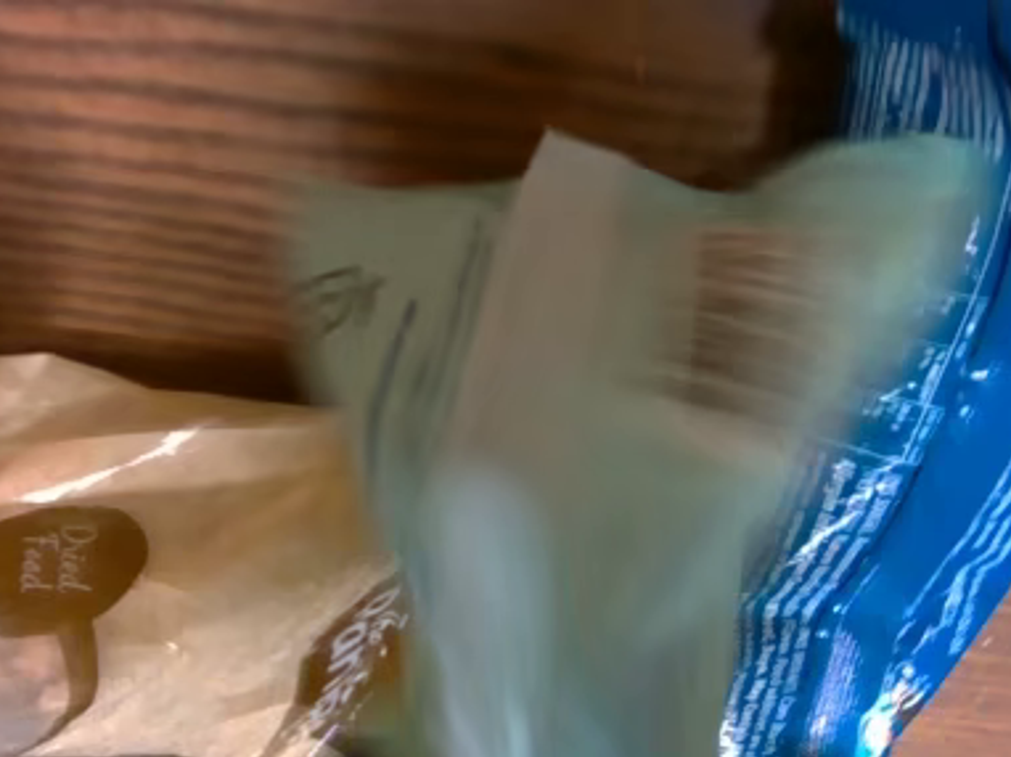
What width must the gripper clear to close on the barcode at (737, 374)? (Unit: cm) 1.5 centimetres.
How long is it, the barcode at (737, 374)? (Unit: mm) 23 millimetres.
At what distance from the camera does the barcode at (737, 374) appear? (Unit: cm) 10.6 centimetres.
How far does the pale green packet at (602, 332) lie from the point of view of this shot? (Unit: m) 0.105 metres.
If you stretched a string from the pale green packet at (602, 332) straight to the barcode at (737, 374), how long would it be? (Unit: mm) 17 millimetres.
